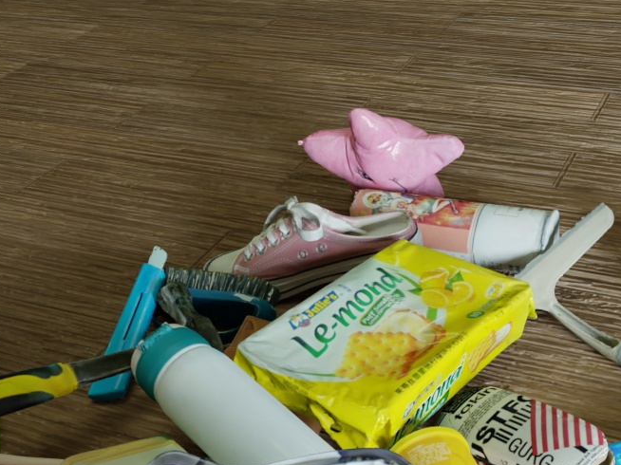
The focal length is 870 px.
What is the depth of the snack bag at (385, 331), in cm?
73.9
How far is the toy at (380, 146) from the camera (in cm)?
98.0
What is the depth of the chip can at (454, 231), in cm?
92.3
